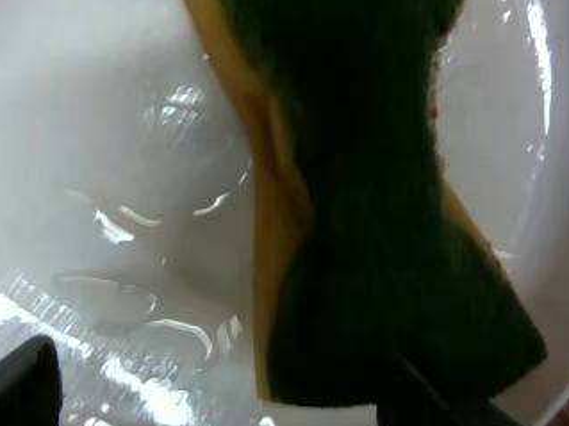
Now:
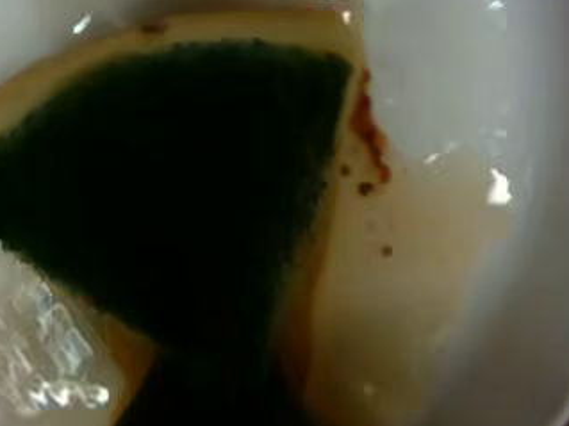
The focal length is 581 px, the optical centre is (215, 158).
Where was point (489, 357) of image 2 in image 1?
[542, 308]
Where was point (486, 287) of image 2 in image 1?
[541, 248]
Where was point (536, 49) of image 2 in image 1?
out of view
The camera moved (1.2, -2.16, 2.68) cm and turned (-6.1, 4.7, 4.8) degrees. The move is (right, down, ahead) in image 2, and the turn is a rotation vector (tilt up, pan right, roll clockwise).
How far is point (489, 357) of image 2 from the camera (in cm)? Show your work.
Same point in image 1: (542, 308)
Lens distortion: small
Without the rotation = (542, 308) rotated by (6.1, -4.7, -4.8) degrees = (485, 215)
Disparity in y = 215 − 357 = -142 px
Pixels from centre = 215 − 158 = 57 px
Depth = (focal length × move down − pixels from centre × move ahead) / disparity = (581 × (-2.16) − 57 × 2.68) / (-142) = (-1254.96 − 152.76) / (-142) = -1407.72 / (-142) = 9.9 cm
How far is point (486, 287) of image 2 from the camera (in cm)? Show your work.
Same point in image 1: (541, 248)
Lens distortion: small
Without the rotation = (541, 248) rotated by (6.1, -4.7, -4.8) degrees = (482, 159)
Disparity in y = 159 − 287 = -128 px
Pixels from centre = 159 − 158 = 1 px
Depth = (focal length × move down − pixels from centre × move ahead) / disparity = (581 × (-2.16) − 1 × 2.68) / (-128) = (-1254.96 − 2.68) / (-128) = -1257.64 / (-128) = 9.8 cm
